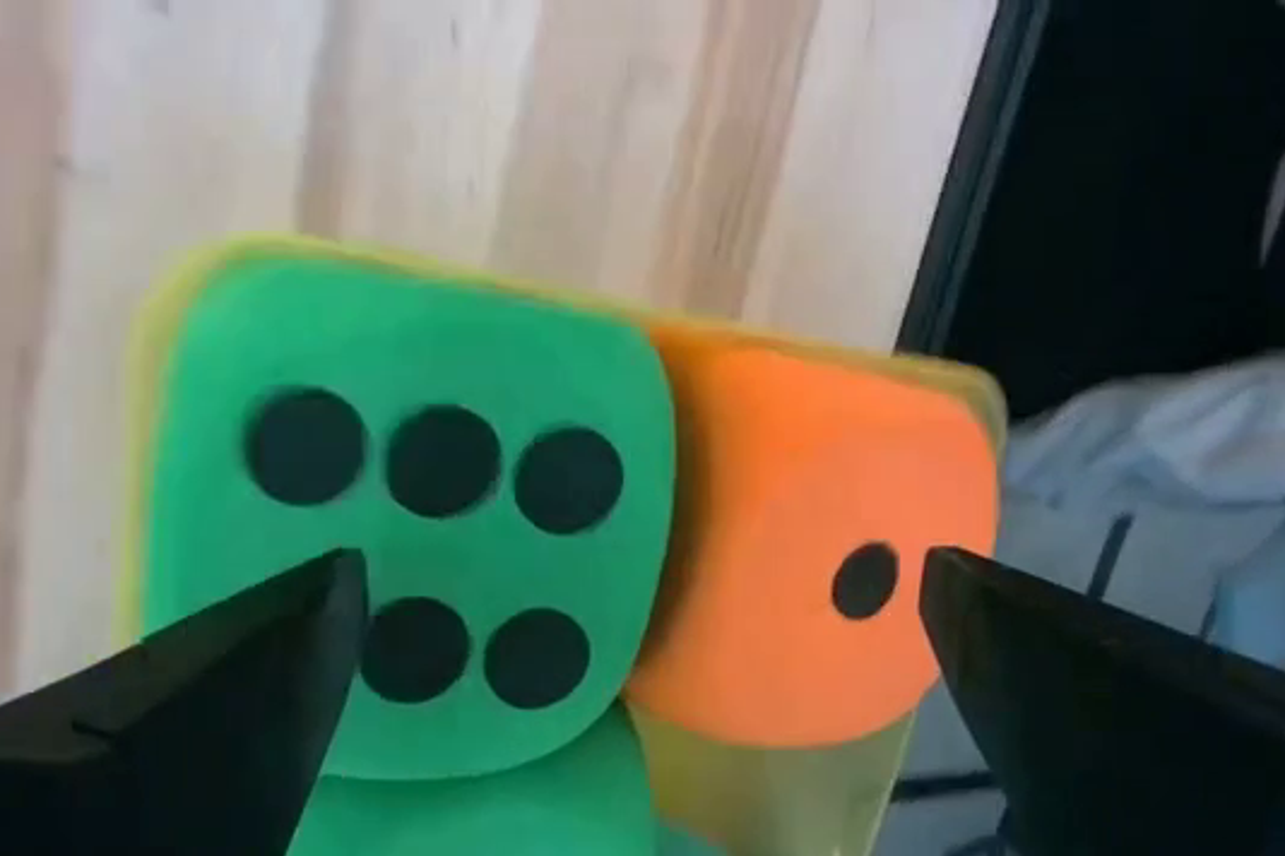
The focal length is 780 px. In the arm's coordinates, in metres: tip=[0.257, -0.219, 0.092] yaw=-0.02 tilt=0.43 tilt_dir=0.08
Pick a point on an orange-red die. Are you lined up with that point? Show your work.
Orange-red die: at (826, 578)
Going straight down, the gripper lands at: (601, 532)
Offset right in the picture ≈ 0.049 m
Offset up in the picture ≈ -0.020 m
Picture right, in the arm's axes = (cos(yaw), sin(yaw)) = (cos(-0.02), sin(-0.02)) = (1.000, -0.020)
Picture up, in the arm's axes = (-sin(yaw), cos(yaw)) = (0.020, 1.000)
Move = offset right · picture right + offset up · picture up = 0.049 · (1.000, -0.020) + (-0.020) · (0.020, 1.000) = (0.049, -0.021) m
Goal = tip + move = (0.257, -0.219) + (0.049, -0.021) = (0.306, -0.240) m
Length of the move = √(0.049² + (-0.021)²) = 0.053 m
Lined up (within 0.02 m)? 0.053 ≥ 0.02, so no
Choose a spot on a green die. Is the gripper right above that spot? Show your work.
Green die: at (405, 578)
Going straight down, the gripper lands at: (601, 532)
Offset right in the picture ≈ -0.031 m
Offset up in the picture ≈ -0.002 m
Picture right, in the arm's axes = (cos(yaw), sin(yaw)) = (cos(-0.02), sin(-0.02)) = (1.000, -0.020)
Picture up, in the arm's axes = (-sin(yaw), cos(yaw)) = (0.020, 1.000)
Move = offset right · picture right + offset up · picture up = -0.031 · (1.000, -0.020) + (-0.002) · (0.020, 1.000) = (-0.031, -0.001) m
Goal = tip + move = (0.257, -0.219) + (-0.031, -0.001) = (0.226, -0.220) m
Length of the move = √((-0.031)² + (-0.001)²) = 0.031 m
Lined up (within 0.02 m)? 0.031 ≥ 0.02, so no
